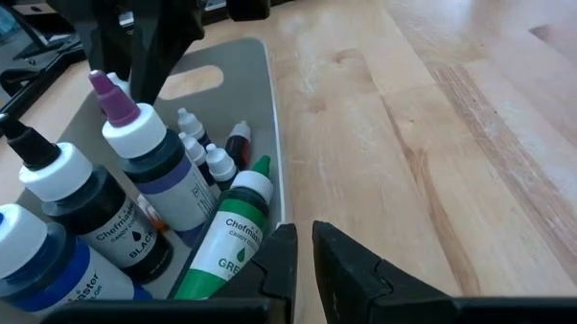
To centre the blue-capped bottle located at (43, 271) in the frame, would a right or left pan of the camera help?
left

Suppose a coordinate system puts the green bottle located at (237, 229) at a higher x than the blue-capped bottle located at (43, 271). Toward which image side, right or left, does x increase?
right

